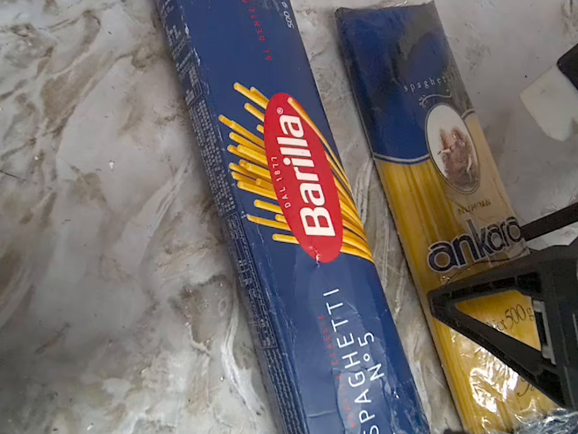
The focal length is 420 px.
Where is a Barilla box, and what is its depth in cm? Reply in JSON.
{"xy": [332, 357], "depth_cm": 20.0}
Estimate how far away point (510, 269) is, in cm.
20.1
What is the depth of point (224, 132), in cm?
21.1
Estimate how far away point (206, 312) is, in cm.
22.4
